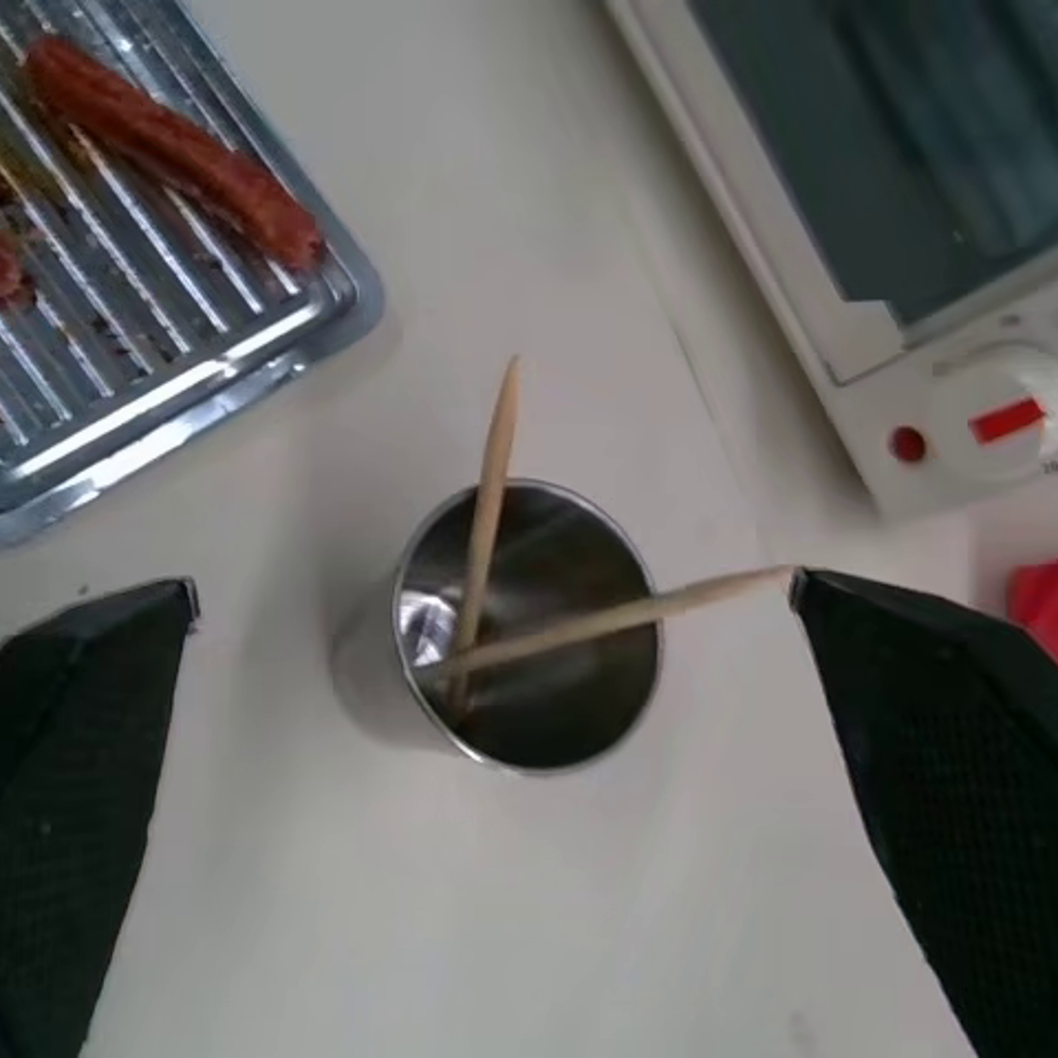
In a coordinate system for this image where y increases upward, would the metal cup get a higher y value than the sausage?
no
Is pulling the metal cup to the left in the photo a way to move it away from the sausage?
no
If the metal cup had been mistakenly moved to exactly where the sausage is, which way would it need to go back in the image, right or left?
right
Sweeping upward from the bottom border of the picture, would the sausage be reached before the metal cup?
no
